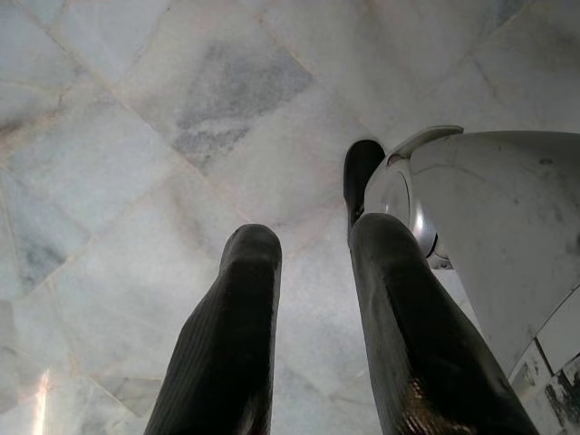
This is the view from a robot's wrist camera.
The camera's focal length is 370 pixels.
the spot at pixel (70, 326) depth (cm) ... 71.4
measured depth of the spot at pixel (88, 286) (cm) ... 69.8
the spot at pixel (81, 314) observed depth (cm) ... 70.8
relative depth the spot at pixel (9, 322) wrt the spot at pixel (352, 164) (cm) ... 12.7
the spot at pixel (371, 148) depth estimate (cm) ... 59.9
the spot at pixel (512, 33) distance from lens (cm) ... 57.6
